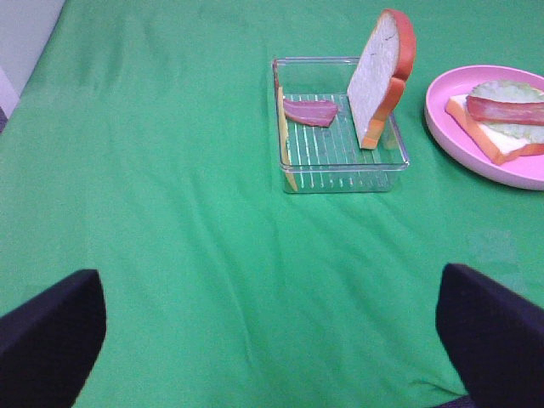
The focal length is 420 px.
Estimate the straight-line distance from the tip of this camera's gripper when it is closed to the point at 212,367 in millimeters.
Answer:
250

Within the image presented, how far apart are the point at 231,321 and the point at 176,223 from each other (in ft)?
0.39

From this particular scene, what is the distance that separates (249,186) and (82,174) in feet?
0.60

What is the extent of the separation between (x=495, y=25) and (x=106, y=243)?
2.255 feet

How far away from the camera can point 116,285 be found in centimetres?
38.2

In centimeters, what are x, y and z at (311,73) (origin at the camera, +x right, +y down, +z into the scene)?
(5.5, -14.8, 55.7)

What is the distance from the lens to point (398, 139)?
45.6 cm

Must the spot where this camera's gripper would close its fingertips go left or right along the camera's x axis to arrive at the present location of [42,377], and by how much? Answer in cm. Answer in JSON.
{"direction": "left", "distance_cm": 4.8}

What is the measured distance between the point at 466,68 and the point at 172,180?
41.4cm

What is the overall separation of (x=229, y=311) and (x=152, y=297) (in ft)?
0.23

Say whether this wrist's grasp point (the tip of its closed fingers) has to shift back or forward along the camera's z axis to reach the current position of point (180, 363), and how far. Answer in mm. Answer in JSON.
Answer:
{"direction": "forward", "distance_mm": 219}

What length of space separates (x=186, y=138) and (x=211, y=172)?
64 mm

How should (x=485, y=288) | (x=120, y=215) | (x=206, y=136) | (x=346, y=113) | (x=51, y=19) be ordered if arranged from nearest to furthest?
1. (x=485, y=288)
2. (x=120, y=215)
3. (x=206, y=136)
4. (x=346, y=113)
5. (x=51, y=19)

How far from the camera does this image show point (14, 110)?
1.737ft

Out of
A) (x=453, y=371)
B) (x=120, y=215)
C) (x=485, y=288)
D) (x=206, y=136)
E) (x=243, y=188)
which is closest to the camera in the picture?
(x=485, y=288)

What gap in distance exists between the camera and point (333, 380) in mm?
335

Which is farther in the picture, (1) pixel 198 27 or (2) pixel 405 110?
(1) pixel 198 27

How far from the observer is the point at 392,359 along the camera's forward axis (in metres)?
0.35

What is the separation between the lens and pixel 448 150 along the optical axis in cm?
48.9

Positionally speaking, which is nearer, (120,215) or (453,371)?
(453,371)

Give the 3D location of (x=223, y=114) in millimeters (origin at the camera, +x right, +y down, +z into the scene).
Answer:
(-60, -91, 539)

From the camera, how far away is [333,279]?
393mm

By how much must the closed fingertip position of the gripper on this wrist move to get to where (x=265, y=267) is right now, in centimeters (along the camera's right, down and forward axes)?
(-0.4, 4.6, 27.7)

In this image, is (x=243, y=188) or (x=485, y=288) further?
(x=243, y=188)

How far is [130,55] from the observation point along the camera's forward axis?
0.61m

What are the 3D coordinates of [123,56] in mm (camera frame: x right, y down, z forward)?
(-212, -187, 612)

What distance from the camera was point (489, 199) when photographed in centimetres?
46.1
